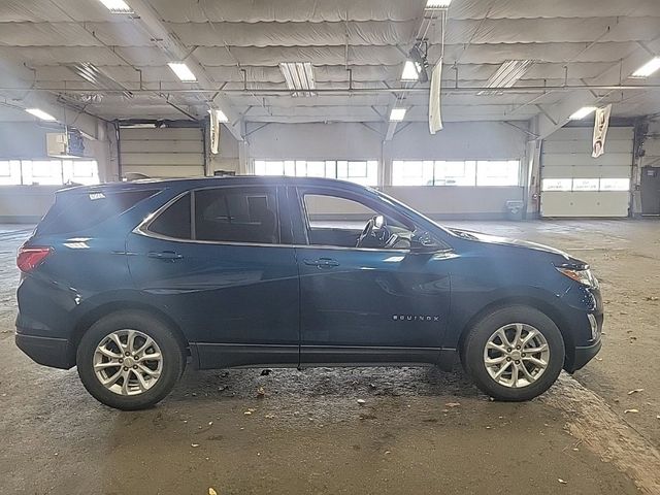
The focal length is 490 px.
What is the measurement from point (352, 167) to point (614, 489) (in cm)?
1986

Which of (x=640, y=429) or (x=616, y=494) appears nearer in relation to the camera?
(x=616, y=494)

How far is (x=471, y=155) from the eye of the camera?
840 inches

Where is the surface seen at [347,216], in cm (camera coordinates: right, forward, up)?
(74, 2108, 137)

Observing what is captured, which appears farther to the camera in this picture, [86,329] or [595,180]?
[595,180]

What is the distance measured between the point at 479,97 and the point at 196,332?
15947 millimetres

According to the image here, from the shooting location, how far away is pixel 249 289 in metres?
3.04

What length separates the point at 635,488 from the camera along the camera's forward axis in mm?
2311

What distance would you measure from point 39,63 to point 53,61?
0.83m

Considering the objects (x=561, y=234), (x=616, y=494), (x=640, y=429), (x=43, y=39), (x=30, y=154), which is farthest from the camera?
(x=30, y=154)

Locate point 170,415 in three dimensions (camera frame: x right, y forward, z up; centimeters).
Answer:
(-101, 306, -106)

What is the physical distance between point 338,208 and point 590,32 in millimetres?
12541

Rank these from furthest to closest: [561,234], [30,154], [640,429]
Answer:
[30,154] → [561,234] → [640,429]

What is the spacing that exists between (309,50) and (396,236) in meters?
8.84

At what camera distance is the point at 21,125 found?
20.6 meters

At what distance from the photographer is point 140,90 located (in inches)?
538

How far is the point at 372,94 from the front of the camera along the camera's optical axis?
15117 millimetres

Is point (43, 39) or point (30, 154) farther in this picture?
point (30, 154)

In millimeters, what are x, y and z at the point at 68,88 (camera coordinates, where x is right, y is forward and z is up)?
(-7911, 14688, 4821)

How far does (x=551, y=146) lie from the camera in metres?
21.6

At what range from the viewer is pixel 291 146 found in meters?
21.3

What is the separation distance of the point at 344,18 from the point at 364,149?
41.0 feet

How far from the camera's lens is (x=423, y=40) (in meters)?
9.79
